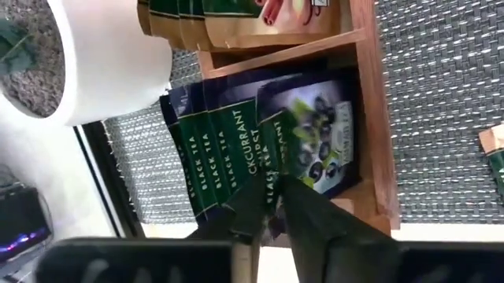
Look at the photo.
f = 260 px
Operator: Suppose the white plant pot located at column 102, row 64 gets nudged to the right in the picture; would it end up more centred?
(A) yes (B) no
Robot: A
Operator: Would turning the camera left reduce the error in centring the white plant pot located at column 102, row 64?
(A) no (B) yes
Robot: B
